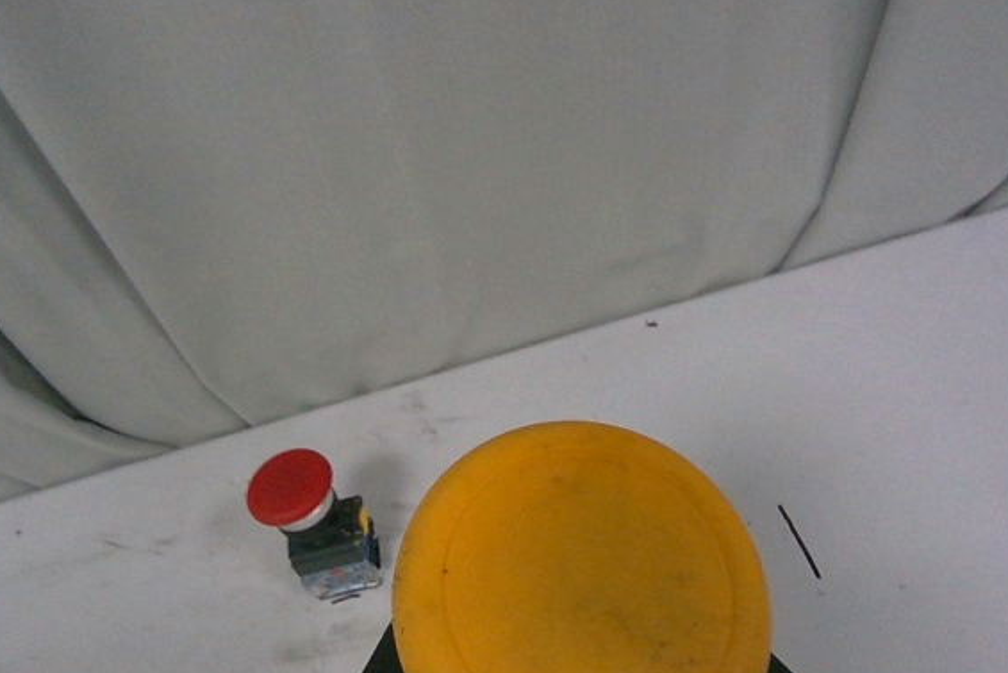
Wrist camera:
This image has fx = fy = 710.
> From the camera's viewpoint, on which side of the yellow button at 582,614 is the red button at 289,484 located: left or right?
left
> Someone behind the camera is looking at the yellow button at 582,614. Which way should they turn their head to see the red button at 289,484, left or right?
left
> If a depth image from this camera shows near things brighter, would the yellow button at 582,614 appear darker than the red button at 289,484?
no
